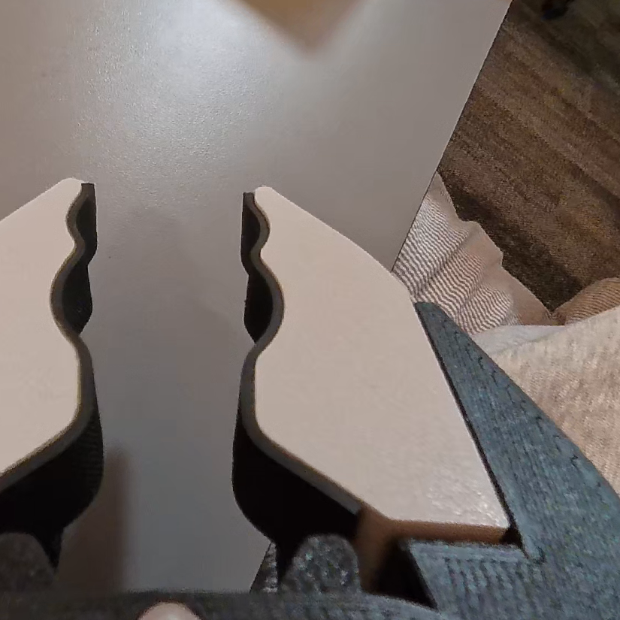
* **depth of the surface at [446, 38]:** 29.7 centimetres
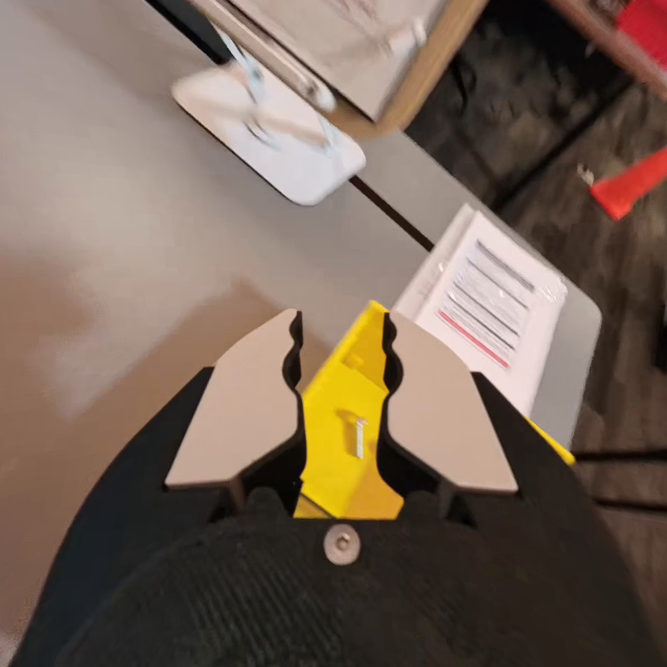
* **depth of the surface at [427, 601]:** 4.4 centimetres
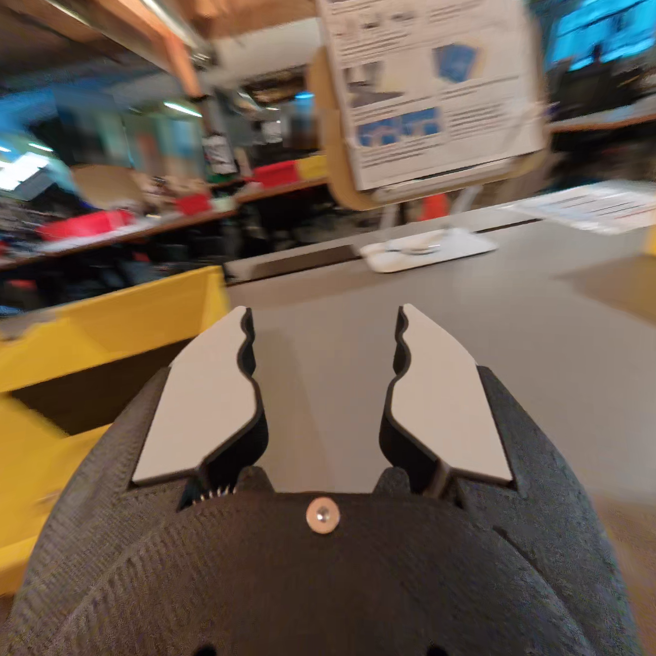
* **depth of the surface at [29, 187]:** 153.5 centimetres
